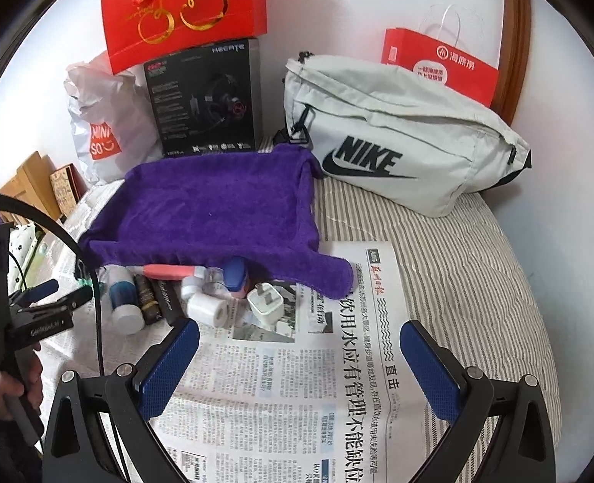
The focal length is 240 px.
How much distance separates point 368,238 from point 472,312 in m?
0.164

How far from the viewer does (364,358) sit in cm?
18.8

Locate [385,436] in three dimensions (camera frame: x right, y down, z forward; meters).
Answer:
(0.074, 0.162, 0.136)

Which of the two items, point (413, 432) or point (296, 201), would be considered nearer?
point (413, 432)

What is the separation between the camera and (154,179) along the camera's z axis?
1.211ft

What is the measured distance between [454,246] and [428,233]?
4.5 centimetres

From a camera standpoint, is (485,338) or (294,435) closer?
(294,435)

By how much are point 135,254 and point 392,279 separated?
0.304 meters

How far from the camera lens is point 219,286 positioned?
24.2 cm

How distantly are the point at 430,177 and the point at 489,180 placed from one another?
104mm

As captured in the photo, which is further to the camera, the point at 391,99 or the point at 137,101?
the point at 137,101

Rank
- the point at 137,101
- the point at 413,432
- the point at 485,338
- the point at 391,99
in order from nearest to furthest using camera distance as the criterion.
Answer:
the point at 413,432 < the point at 485,338 < the point at 391,99 < the point at 137,101

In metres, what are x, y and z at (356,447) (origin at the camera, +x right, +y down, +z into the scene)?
(0.049, 0.168, 0.133)

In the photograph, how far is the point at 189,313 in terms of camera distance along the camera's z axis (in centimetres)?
19.9

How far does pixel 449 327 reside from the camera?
204 mm

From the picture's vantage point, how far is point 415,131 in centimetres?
26.0

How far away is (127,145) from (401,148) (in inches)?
19.03

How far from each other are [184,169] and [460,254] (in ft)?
1.521

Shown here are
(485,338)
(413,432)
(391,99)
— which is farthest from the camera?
(391,99)

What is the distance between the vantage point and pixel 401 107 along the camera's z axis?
274 mm

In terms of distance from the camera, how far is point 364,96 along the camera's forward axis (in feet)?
0.956

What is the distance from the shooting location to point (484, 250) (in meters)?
0.279

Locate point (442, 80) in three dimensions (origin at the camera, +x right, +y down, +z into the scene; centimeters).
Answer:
(26.0, -29.5, 29.0)
